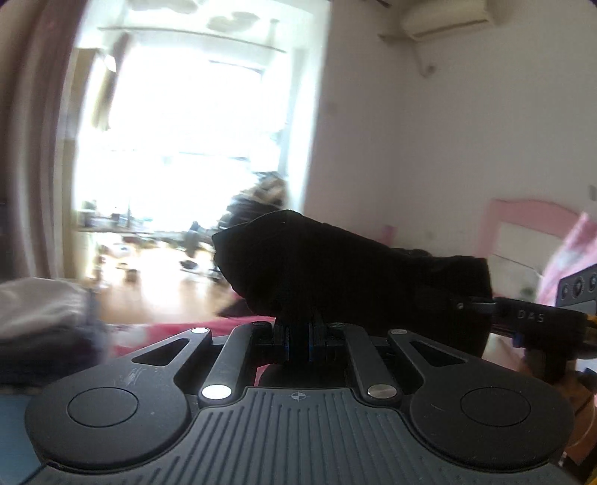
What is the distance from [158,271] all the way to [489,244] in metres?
2.522

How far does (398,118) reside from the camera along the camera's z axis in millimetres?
1905

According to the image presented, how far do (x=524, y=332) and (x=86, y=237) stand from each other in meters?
2.306

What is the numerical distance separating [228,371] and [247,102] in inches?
136.88

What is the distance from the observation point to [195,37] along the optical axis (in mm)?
2091

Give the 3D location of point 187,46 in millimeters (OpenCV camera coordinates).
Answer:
(-1207, -2102, 2229)

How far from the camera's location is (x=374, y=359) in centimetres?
7.4

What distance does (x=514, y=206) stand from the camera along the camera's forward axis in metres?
1.188

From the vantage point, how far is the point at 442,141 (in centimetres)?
164.6

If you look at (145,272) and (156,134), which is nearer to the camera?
(145,272)

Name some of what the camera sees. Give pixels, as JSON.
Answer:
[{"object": "black garment", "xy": [347, 272]}, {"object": "bright window", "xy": [187, 149]}]

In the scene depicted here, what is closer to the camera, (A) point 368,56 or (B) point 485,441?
(B) point 485,441

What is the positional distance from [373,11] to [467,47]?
2.701 feet

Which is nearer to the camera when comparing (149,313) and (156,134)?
(149,313)

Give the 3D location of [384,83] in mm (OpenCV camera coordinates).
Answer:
(625, -1226, 1799)

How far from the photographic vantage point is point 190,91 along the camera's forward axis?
267.8 centimetres

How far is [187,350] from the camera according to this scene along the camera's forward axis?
0.075 metres

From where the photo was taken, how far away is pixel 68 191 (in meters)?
1.252
